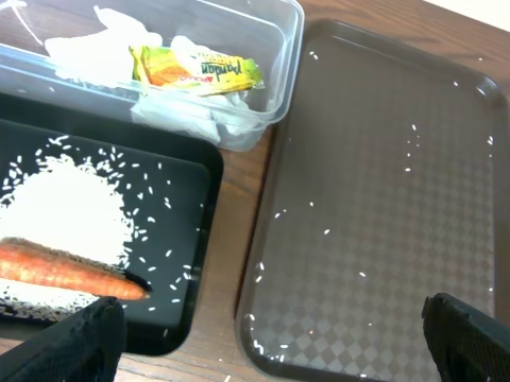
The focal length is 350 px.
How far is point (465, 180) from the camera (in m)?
0.425
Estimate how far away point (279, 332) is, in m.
0.327
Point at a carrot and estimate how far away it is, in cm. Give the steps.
Position in the image: (13, 261)
Endpoints: (60, 286), (65, 258)
Apparent size = sqrt((65 - 60)^2 + (286 - 258)^2) = 28 px
Actual size ≈ 2.3 cm
Depth = focal length * actual size / apparent size = 350 * 2.3 / 28 = 28.7 cm
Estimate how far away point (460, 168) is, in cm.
42.8
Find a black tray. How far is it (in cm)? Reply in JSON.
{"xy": [384, 227], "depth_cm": 38.2}
